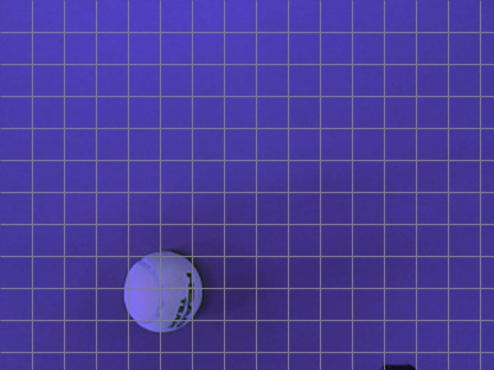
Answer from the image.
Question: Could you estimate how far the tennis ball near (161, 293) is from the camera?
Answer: That's 54.4 centimeters.

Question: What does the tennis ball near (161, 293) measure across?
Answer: Looks like 6.7 centimeters.

